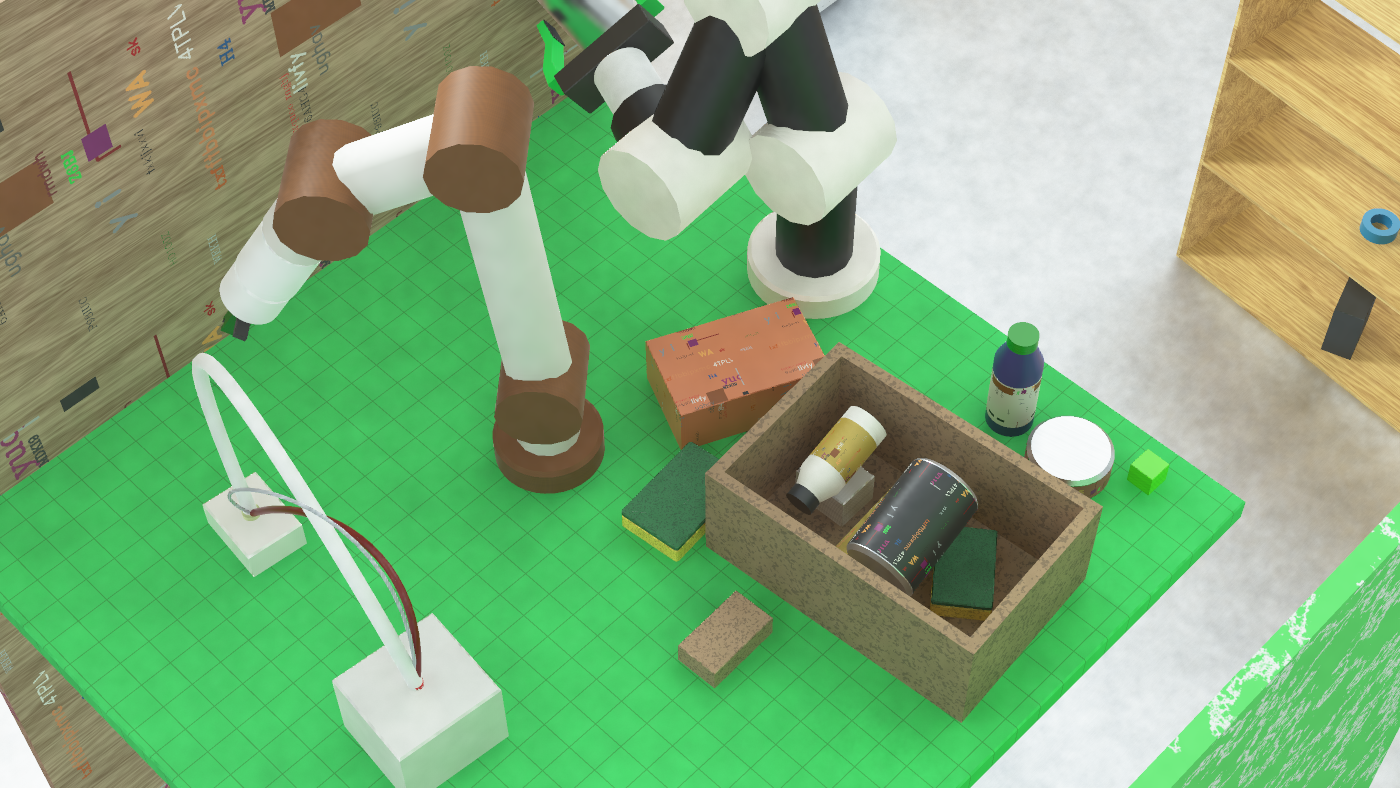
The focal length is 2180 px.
Prompt: width of the box at (725,639) (centimeters)? Answer in a sentence.
Response: I'd put it at 5cm.

Prompt: Please estimate the real-world length of the can at (914,524), taking its longest visible dimension. (Unit: centimeters) Tell me briefly.
Response: close to 12cm

Prompt: What is the maximum extent of the box at (725,639) (centimeters)? Tell me briefly.
Response: About 9cm.

Prompt: The can at (914,524) width (centimeters)? Answer in a sentence.
Response: It measures about 7cm.

Prompt: Length of the straight line joining the sponge at (966,576) and the can at (914,524) (centimeters)? Tell me briefly.
Response: ~11cm

Prompt: What's the camera depth reading for the box at (725,639) (centimeters)? Answer in a sentence.
Response: It's 199cm away.

